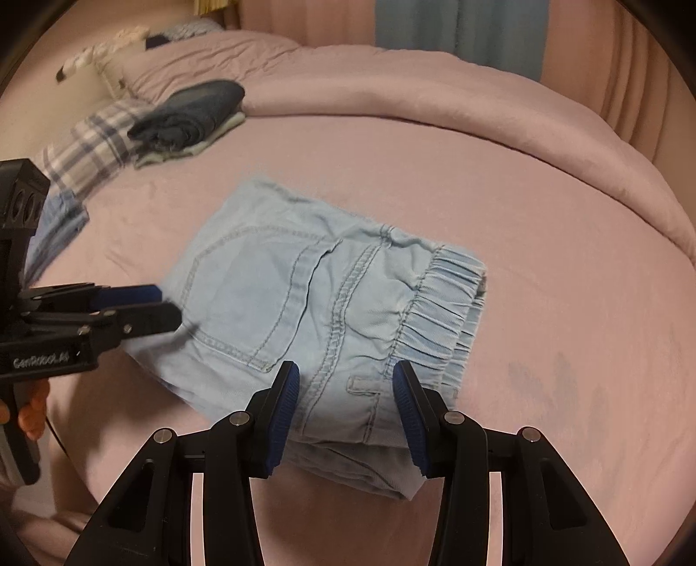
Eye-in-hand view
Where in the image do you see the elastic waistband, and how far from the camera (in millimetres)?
(448, 301), 124 mm
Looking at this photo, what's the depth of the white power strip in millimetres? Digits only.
not in view
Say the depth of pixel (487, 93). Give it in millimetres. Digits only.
343
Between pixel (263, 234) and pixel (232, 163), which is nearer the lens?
pixel (263, 234)
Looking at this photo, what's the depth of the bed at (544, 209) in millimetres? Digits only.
246
